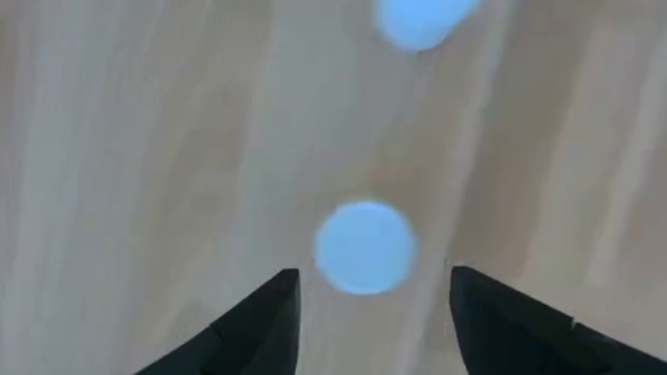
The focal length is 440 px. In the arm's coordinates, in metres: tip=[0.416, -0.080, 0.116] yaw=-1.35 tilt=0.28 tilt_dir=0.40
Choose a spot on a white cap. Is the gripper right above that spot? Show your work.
White cap: pixel (424, 4)
Where the gripper would land: (376, 277)
Error right in the image ≈ 0.013 m
Error up in the image ≈ 0.077 m
Image right, in the arm's axes = (cos(yaw), sin(yaw)) = (cos(-1.35), sin(-1.35)) = (0.219, -0.976)
Image up, in the arm's axes = (-sin(yaw), cos(yaw)) = (0.976, 0.219)
Move = error right * image right + error up * image up = 0.013 * (0.219, -0.976) + 0.077 * (0.976, 0.219) = (0.078, 0.004) m
Goal = tip + move = (0.416, -0.080) + (0.078, 0.004) = (0.494, -0.076) m
Length of the move = sqrt(0.078^2 + 0.004^2) = 0.078 m
Lined up (within 0.02 m)? 0.078 >= 0.02, so no
